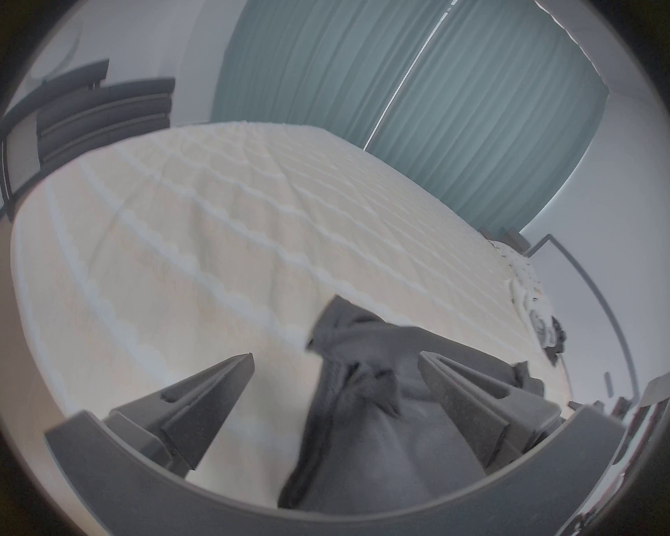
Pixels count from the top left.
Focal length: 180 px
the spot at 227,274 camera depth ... 15.1 centimeters.
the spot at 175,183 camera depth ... 18.9 centimeters.
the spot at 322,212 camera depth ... 28.7 centimeters.
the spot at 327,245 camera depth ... 23.9 centimeters.
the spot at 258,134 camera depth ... 44.9 centimeters.
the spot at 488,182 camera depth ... 118.5 centimeters.
